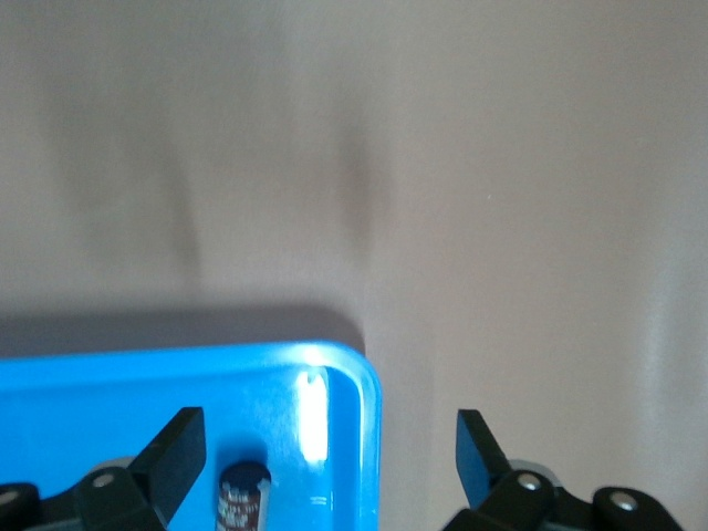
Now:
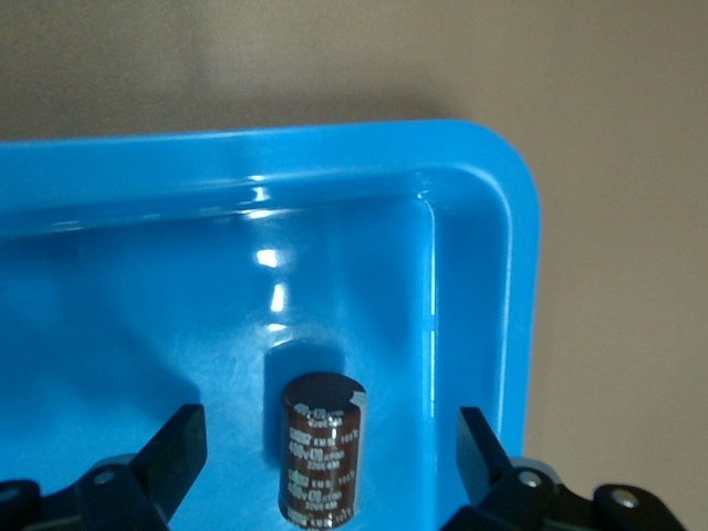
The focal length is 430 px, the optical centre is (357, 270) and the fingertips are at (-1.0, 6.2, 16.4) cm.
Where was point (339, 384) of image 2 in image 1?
[256, 471]
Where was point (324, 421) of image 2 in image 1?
[236, 496]
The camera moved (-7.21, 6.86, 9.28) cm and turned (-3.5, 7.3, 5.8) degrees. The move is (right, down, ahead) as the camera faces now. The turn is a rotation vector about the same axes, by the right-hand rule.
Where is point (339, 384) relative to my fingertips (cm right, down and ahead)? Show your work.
Match in image 1: (256, 471)
Lens distortion: small
Corrected for the turn = (256, 471) rotated by (3.5, -7.3, -5.8) degrees = (220, 458)
Shift in x = 220 − 339 = -119 px
Pixels from centre = 220 − 357 = -137 px
Depth = (focal length × move right − pixels from centre × move ahead) ÷ shift = (430 × (-7.21) − (-137) × 9.28) ÷ (-119) = (-3100.3 − (-1271.36)) ÷ (-119) = -1828.94 ÷ (-119) = 15.4 cm
Right of the camera = (x − centre x) × depth ÷ focal length = (339 − 357) × 15.4 ÷ 430 = -0.6 cm
Down from the camera = (y − centre y) × depth ÷ focal length = (384 − 270) × 15.4 ÷ 430 = 4.1 cm
Offset = (right, down, depth) − fingertips = (-0.6, 4.1, 15.4) − (-1.0, 6.2, 16.4) = (0.4, -2.1, -1.0) cm
Would closing now pinch that exact spot? no
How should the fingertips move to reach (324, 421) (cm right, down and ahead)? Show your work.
Match in image 1: (236, 496)
Lens distortion: small
Corrected for the turn = (236, 496) rotated by (3.5, -7.3, -5.8) degrees = (202, 486)
Shift in x = 202 − 324 = -122 px
Pixels from centre = 202 − 357 = -155 px
Depth = (focal length × move right − pixels from centre × move ahead) ÷ shift = (430 × (-7.21) − (-155) × 9.28) ÷ (-122) = (-3100.3 − (-1438.4)) ÷ (-122) = -1661.9 ÷ (-122) = 13.6 cm
Right of the camera = (x − centre x) × depth ÷ focal length = (324 − 357) × 13.6 ÷ 430 = -1.0 cm
Down from the camera = (y − centre y) × depth ÷ focal length = (421 − 270) × 13.6 ÷ 430 = 4.8 cm
Offset = (right, down, depth) − fingertips = (-1.0, 4.8, 13.6) − (-1.0, 6.2, 16.4) = (0.0, -1.4, -2.8) cm
Would closing now pinch that exact spot? maybe
